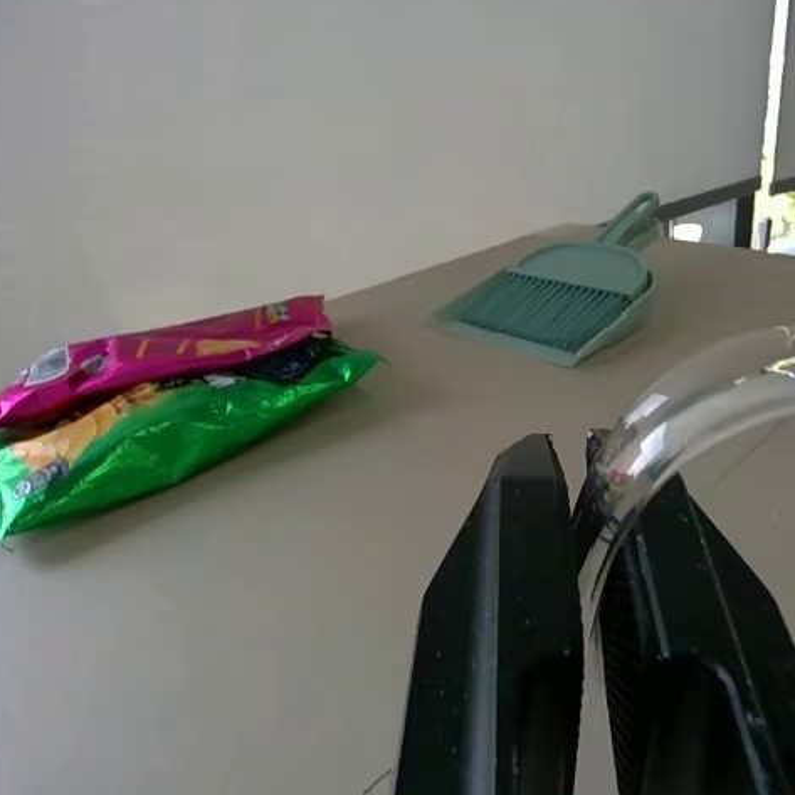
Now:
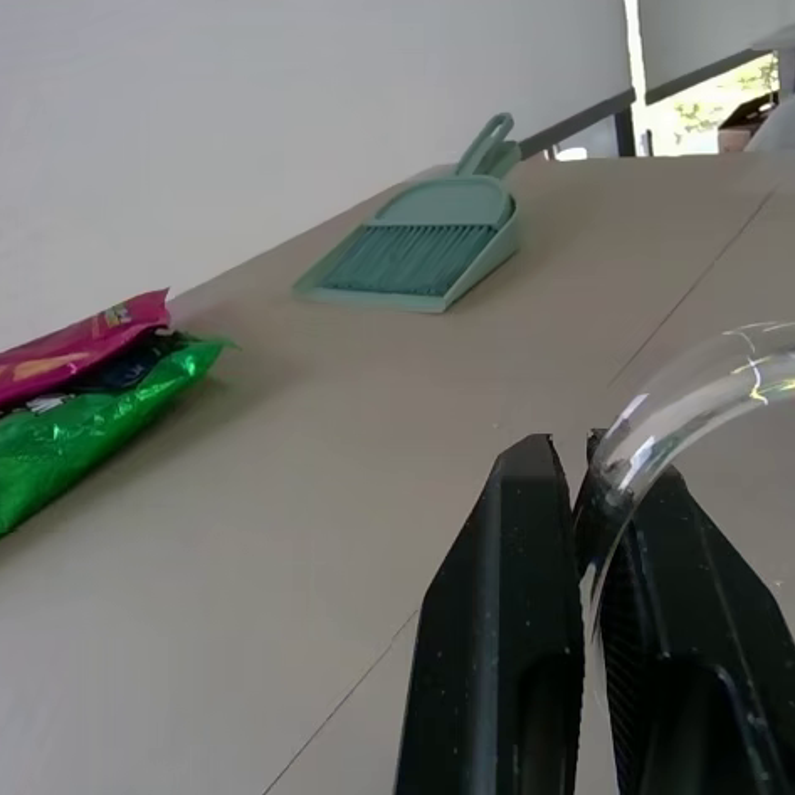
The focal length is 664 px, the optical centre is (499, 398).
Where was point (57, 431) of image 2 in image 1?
[230, 407]
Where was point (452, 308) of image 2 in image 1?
[580, 365]
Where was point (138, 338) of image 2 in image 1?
[303, 338]
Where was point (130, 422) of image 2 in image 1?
[289, 412]
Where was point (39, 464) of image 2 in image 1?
[212, 433]
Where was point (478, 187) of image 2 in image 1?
[619, 257]
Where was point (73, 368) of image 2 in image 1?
[248, 355]
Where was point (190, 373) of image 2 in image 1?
[345, 379]
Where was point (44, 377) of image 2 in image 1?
[223, 357]
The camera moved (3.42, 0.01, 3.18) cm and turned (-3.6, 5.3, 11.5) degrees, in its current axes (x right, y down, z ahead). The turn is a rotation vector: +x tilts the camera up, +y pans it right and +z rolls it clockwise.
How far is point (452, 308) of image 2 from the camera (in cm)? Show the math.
In image 1: (580, 365)
Lens distortion: small
Without the rotation = (580, 365) rotated by (3.6, -5.3, -11.5) degrees = (507, 314)
Disparity in x = 507 - 452 = 55 px
Pixels from centre = 507 - 499 = 8 px
Depth = (focal length · move right - pixels from centre · move ahead) / disparity = (664 · 3.42 - 8 · 3.18) / 55 = (2270.88 - 25.44) / 55 = 2245.44 / 55 = 40.8 cm
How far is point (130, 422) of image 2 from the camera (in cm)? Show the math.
In image 1: (289, 412)
Lens distortion: small
Without the rotation = (289, 412) rotated by (3.6, -5.3, -11.5) degrees = (223, 420)
Disparity in x = 223 - 130 = 93 px
Pixels from centre = 223 - 499 = -276 px
Depth = (focal length · move right - pixels from centre · move ahead) / disparity = (664 · 3.42 - (-276) · 3.18) / 93 = (2270.88 - (-877.68)) / 93 = 3148.56 / 93 = 33.9 cm
